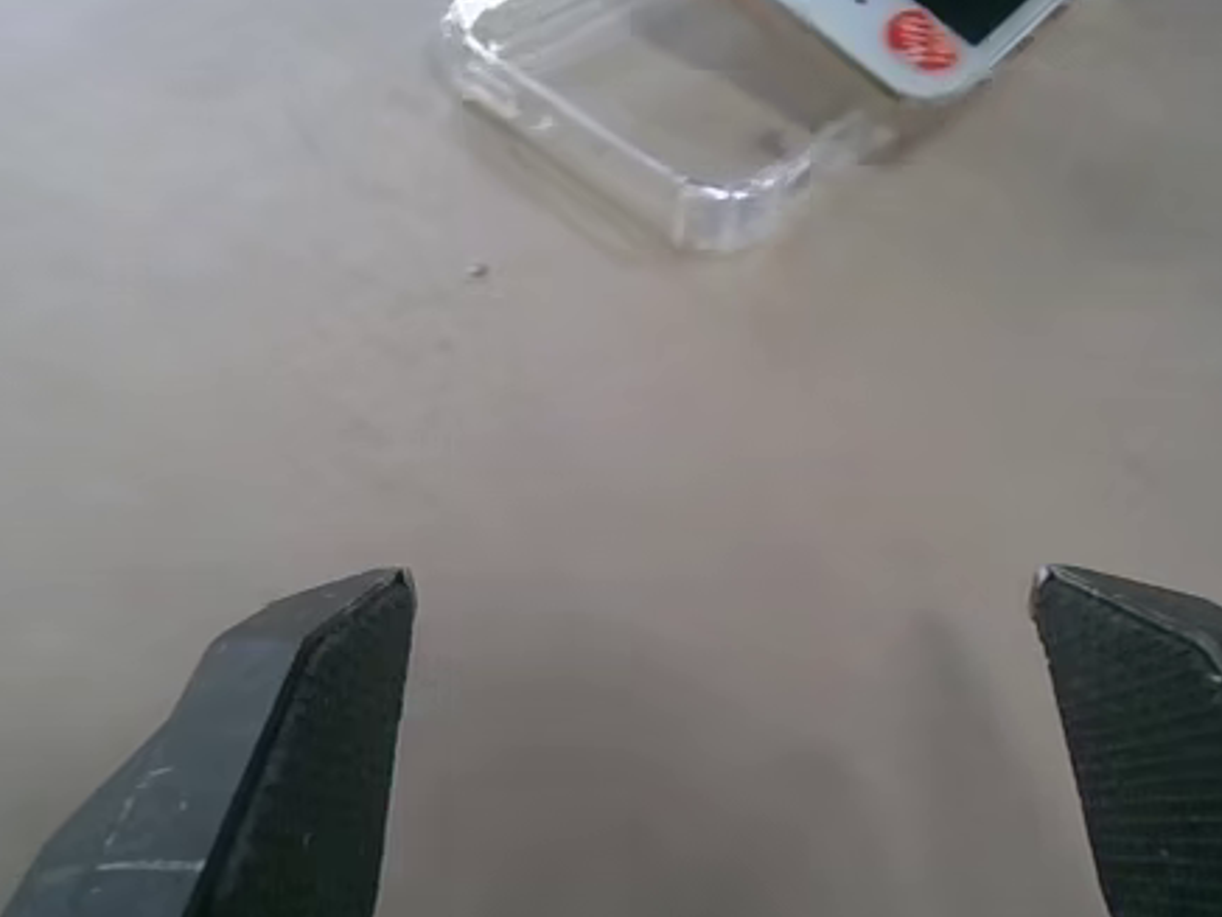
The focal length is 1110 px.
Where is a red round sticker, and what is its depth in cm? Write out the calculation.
Location: (920, 43)
Endpoints: (894, 16), (948, 69)
Size in pixels = √((948 − 894)² + (69 − 16)²) = 76 px
True size ≈ 1.1 cm
Depth = focal length × true size / size in pixels = 1110 × 1.1 / 76 = 16.1 cm
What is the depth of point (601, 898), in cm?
9.2
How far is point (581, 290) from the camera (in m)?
0.137
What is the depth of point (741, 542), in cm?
11.9
